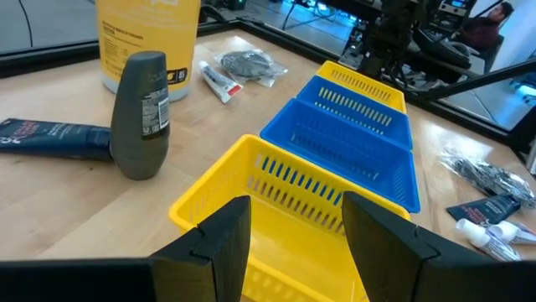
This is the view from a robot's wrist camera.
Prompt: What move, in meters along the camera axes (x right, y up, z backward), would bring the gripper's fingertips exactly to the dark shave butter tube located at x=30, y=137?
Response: (-0.204, 0.032, -0.108)

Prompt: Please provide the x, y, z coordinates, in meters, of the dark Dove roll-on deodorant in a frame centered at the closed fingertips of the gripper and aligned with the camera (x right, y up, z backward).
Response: (-0.103, 0.044, -0.084)

